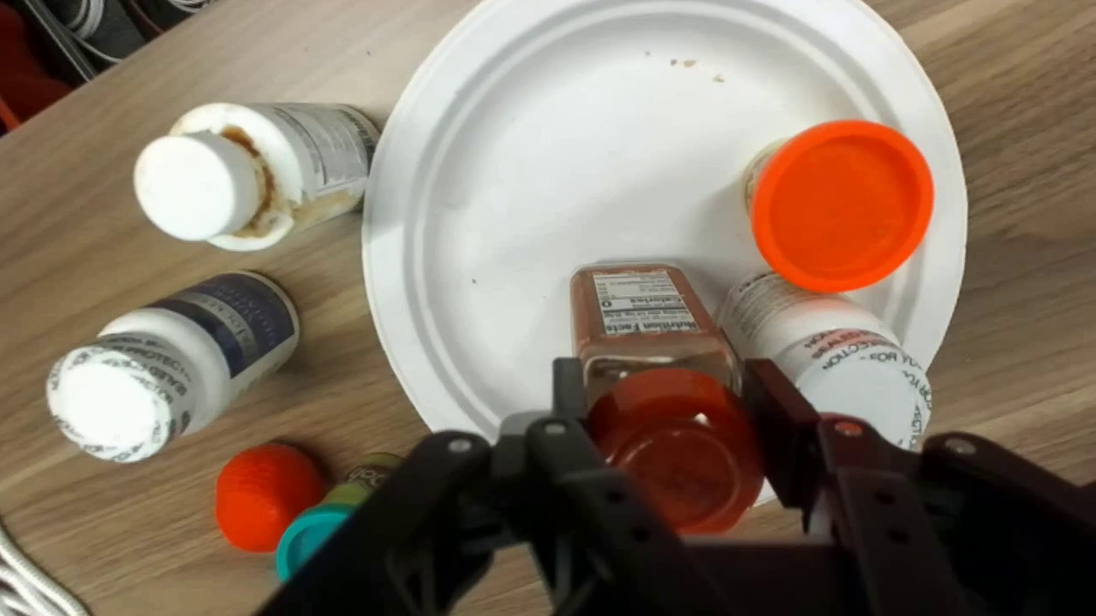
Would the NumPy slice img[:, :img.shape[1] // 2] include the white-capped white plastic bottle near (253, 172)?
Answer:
yes
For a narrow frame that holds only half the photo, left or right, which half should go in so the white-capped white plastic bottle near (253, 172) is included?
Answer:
left
